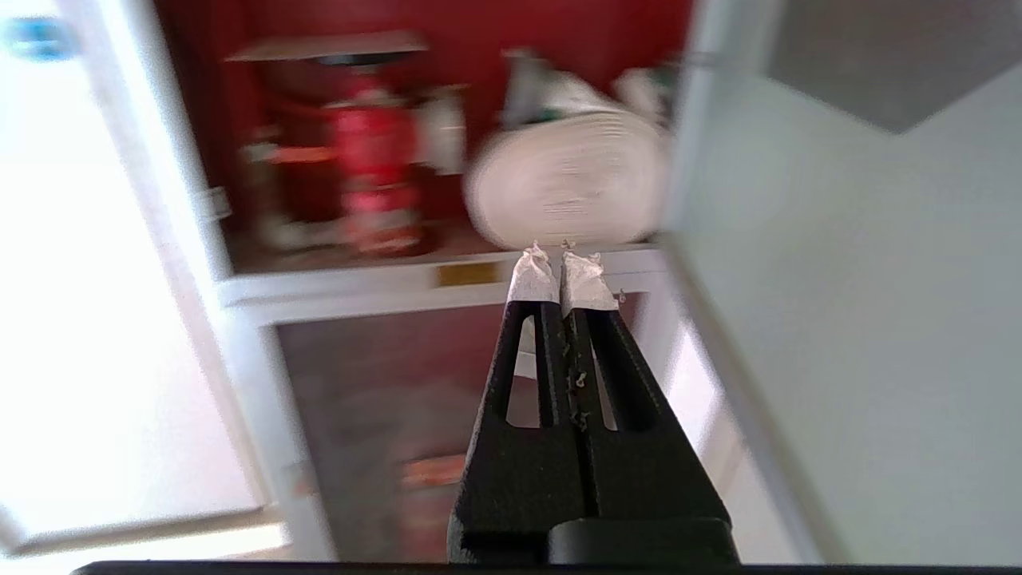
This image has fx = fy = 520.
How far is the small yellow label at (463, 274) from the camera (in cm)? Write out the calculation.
True span ~ 8.6 cm
Edges: (437, 276), (498, 272)
Span in the image = sqrt((498 - 437)**2 + (276 - 272)**2) = 61 px
Depth = focal length * true span / span in the image = 520 * 8.6 / 61 = 73.3 cm
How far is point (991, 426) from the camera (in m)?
0.280
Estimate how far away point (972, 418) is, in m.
0.290
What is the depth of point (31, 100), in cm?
71.0
